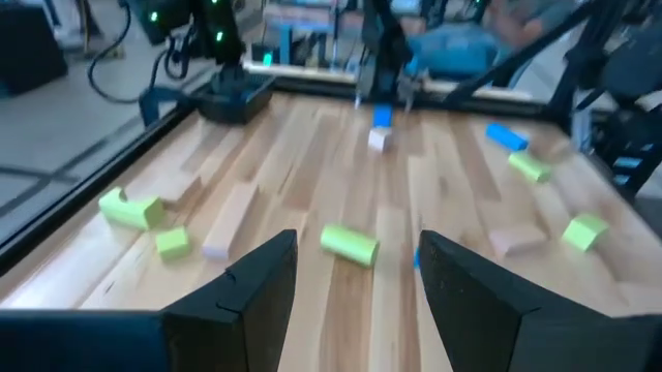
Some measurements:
Viewing this photo the right way up, on which side of the light green cylinder at (343, 242) does the green block at (587, 226) appear: right or left?
right
Of the green block at (587, 226) and the light green cylinder at (343, 242), how many sit further left in the photo than the light green cylinder at (343, 242): one or none?
none
